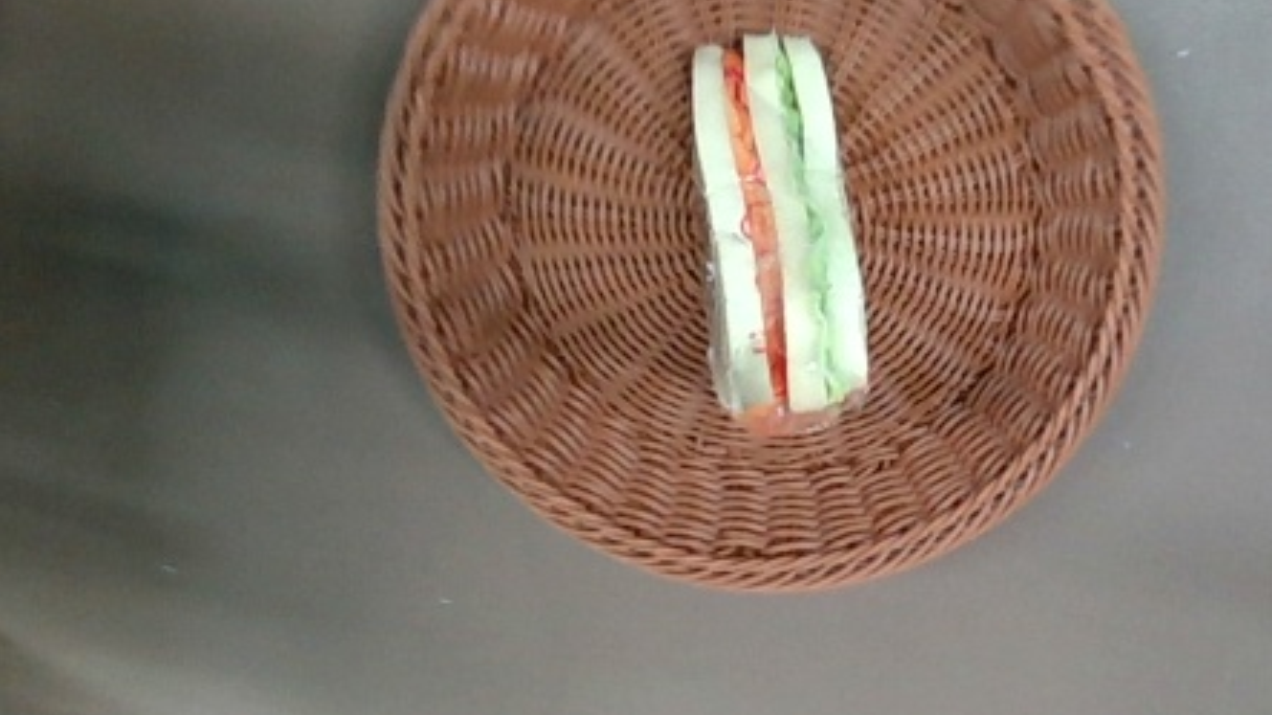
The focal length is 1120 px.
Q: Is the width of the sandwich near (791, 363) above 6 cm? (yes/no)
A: no
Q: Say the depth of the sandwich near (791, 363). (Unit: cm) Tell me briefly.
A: 36.8 cm from the camera.
